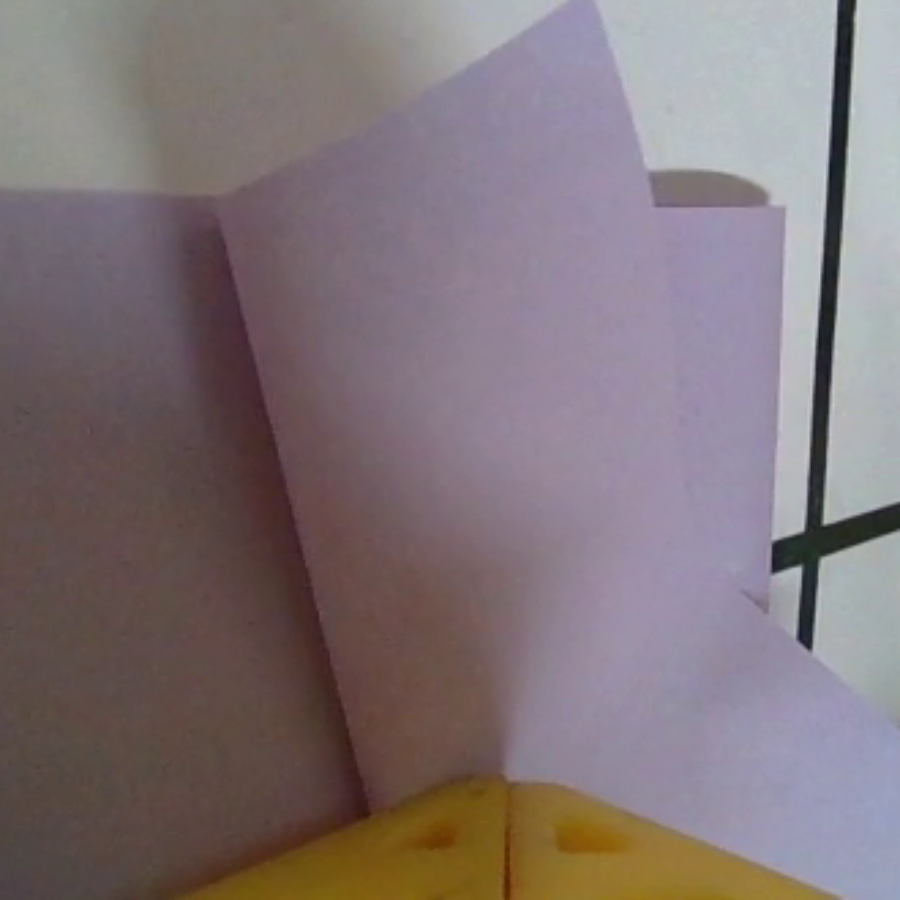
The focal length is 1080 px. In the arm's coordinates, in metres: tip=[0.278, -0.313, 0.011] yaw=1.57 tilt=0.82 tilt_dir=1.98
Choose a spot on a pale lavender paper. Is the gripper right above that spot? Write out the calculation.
Pale lavender paper: pixel (17, 696)
Where the gripper would land: (476, 823)
Error right in the image ≈ -0.039 m
Error up in the image ≈ 0.023 m
Image right, in the arm's axes = (cos(yaw), sin(yaw)) = (cos(1.57), sin(1.57)) = (0.001, 1.000)
Image up, in the arm's axes = (-sin(yaw), cos(yaw)) = (-1.000, 0.001)
Move = error right * image right + error up * image up = -0.039 * (0.001, 1.000) + 0.023 * (-1.000, 0.001) = (-0.023, -0.039) m
Target = tip + move = (0.278, -0.313) + (-0.023, -0.039) = (0.255, -0.352) m
Length of the move = sqrt((-0.023)^2 + (-0.039)^2) = 0.045 m
Lined up (within 0.02 m)? 0.045 >= 0.02, so no
